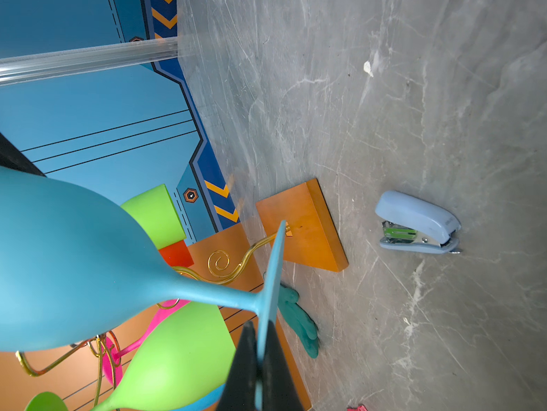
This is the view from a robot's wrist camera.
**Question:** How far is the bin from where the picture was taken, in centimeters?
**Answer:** I can't spot any bin.

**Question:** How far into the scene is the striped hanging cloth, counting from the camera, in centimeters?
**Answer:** The camera can't see the striped hanging cloth from here.

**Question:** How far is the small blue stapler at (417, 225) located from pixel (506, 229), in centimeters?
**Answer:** 4.9 cm.

